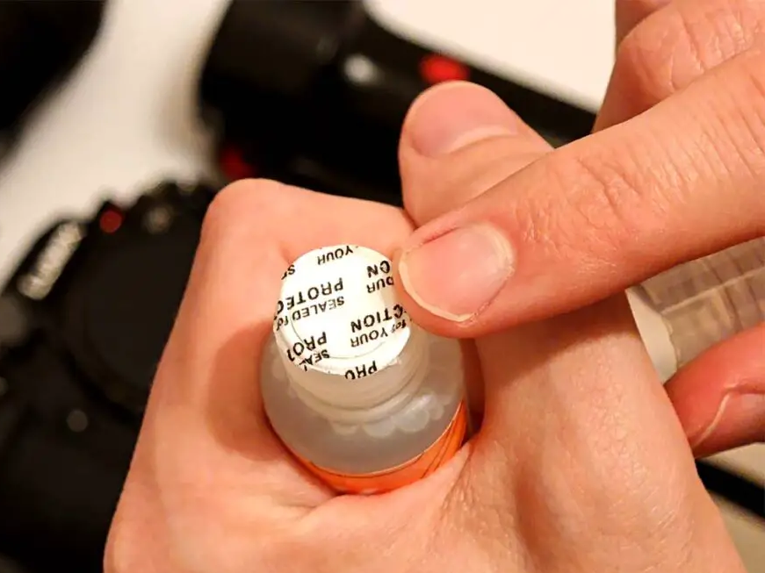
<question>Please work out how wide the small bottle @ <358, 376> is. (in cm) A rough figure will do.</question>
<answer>Best guess: 3 cm.</answer>
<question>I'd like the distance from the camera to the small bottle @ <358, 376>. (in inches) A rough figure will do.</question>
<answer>Maybe 8 in.</answer>
